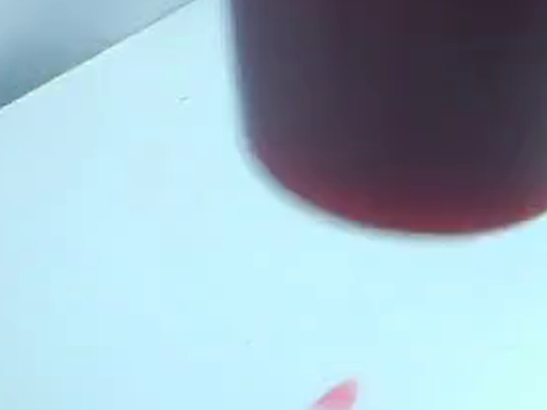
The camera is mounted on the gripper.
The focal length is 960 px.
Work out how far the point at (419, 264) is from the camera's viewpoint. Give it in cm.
Roughly 40.0 cm.
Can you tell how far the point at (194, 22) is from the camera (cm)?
Roughly 60.2 cm.
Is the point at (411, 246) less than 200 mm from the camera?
No.
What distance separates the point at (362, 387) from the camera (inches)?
Roughly 13.9 in.
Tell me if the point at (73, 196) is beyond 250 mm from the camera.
Yes.
